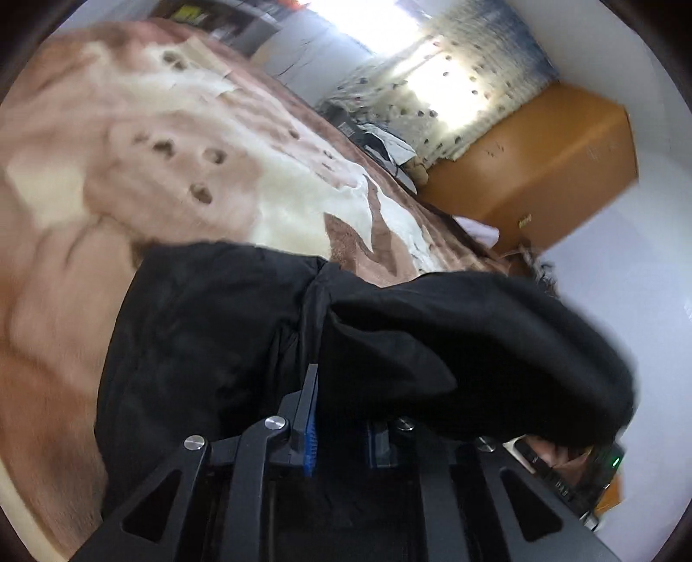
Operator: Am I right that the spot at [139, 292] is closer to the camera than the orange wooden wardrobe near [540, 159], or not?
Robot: yes
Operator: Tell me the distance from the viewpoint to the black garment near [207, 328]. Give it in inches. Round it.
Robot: ~5 in
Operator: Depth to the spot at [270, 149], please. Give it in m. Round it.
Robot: ~0.39 m
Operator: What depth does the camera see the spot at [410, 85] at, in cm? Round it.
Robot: ~125 cm
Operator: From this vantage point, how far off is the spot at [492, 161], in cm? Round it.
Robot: ~121 cm
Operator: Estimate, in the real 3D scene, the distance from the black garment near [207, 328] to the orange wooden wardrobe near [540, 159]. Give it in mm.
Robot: ~1557 mm
